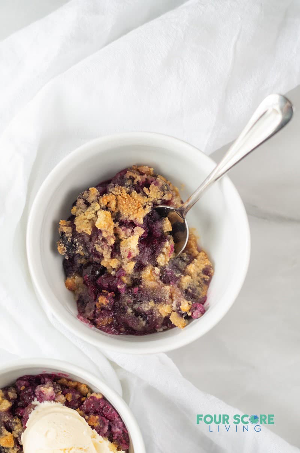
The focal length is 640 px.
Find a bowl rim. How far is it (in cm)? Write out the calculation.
Pixel: (117, 340)
Edges: (129, 353), (137, 132)
Size in pixels = √((137 − 129)² + (353 − 132)²) = 221 px
Real size ≈ 11.3 cm
Distance from the camera = focal length × real size ÷ size in pixels = 640 × 11.3 ÷ 221 = 32.7 cm
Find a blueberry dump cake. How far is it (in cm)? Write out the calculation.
Pixel: (131, 257)
Edges: (101, 183), (161, 330)
Size in pixels = √((161 − 101)² + (330 − 183)²) = 159 px
Real size ≈ 8.4 cm
Distance from the camera = focal length × real size ÷ size in pixels = 640 × 8.4 ÷ 159 = 33.8 cm
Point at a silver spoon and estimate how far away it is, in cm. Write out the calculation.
Pixel: (238, 150)
Edges: (173, 235), (285, 98)
Size in pixels = √((285 − 173)² + (235 − 98)²) = 177 px
Real size ≈ 8.9 cm
Distance from the camera = focal length × real size ÷ size in pixels = 640 × 8.9 ÷ 177 = 32.2 cm
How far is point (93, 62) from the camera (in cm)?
37.2
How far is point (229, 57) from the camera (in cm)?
38.6
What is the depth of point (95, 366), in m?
0.385
